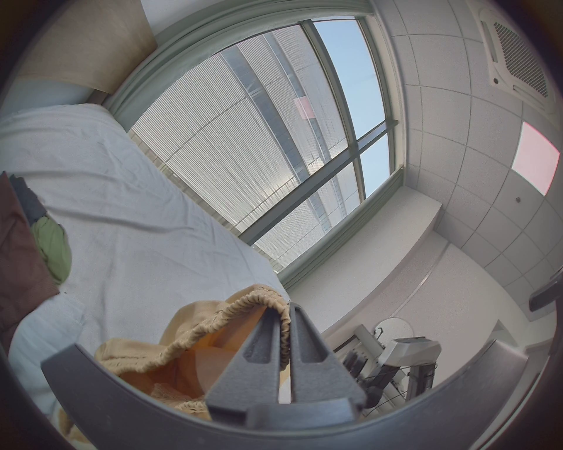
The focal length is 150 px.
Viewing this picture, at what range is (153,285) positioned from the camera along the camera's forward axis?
0.316 metres

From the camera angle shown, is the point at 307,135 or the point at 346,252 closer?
the point at 307,135

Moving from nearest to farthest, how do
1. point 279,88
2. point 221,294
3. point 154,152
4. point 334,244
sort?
point 221,294 → point 154,152 → point 279,88 → point 334,244

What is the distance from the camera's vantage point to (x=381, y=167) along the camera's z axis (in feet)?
6.737

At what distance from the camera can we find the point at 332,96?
1195mm

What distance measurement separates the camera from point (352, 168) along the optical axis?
68.60 inches

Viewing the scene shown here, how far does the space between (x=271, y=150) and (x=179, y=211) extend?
91.2 cm

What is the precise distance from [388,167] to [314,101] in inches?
71.48

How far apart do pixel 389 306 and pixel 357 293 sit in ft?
3.006

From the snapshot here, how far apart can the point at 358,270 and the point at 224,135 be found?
2.135 meters

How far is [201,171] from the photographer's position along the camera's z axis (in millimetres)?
1057

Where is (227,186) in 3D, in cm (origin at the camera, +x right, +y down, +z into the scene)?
(-45.5, -32.7, 122.3)

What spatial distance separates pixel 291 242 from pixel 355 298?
1094 mm

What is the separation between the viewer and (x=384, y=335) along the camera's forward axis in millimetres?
1705

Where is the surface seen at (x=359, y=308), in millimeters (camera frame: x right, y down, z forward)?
(1126, 1198, 1865)

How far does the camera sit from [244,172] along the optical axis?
1234 millimetres

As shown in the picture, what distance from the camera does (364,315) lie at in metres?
2.032

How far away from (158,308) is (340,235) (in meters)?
2.039

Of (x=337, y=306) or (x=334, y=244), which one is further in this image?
(x=334, y=244)

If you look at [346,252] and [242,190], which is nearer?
[242,190]

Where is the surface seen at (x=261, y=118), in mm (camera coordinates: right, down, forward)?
(-160, -852, 1053)

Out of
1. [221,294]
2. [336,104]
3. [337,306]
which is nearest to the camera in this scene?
[221,294]

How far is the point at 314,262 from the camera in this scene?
2007mm
